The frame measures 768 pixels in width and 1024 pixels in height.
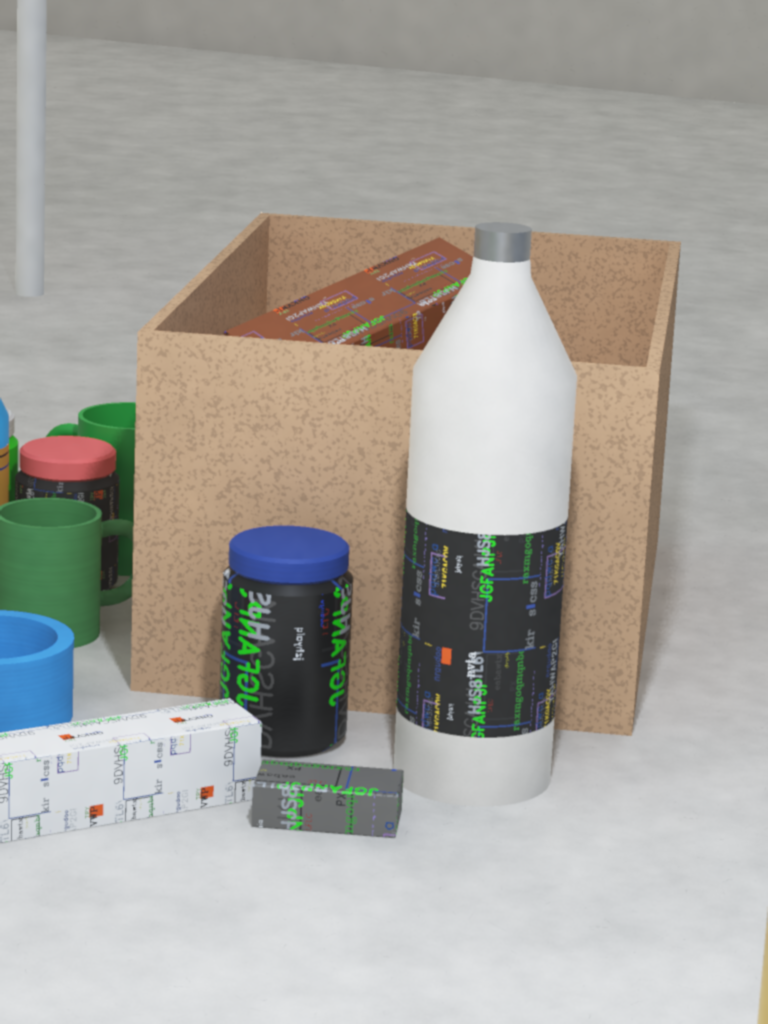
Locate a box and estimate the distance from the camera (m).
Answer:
(327, 798), 1.426 m

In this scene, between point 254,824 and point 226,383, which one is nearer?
point 254,824

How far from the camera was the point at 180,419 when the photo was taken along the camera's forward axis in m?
1.571

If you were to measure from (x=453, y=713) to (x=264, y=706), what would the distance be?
0.118 meters

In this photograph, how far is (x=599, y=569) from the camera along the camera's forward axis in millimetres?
1562

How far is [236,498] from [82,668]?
16.2 centimetres

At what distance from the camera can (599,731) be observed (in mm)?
1590

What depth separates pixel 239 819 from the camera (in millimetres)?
1444

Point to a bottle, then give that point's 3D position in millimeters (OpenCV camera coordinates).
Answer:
[485, 538], at (54, 14, 1432)

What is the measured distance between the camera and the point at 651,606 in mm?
1821

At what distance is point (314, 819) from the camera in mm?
1430

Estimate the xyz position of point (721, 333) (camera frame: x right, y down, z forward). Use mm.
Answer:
(329, -174, 2642)

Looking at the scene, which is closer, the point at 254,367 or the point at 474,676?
the point at 474,676

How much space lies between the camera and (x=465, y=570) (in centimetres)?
143.9

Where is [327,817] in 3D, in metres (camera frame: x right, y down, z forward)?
(-0.030, 0.161, 1.429)

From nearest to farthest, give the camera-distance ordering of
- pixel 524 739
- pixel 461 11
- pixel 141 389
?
pixel 524 739 < pixel 141 389 < pixel 461 11

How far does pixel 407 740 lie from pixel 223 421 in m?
0.222

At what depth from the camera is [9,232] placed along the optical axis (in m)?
2.970

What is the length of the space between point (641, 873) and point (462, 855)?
0.306 feet
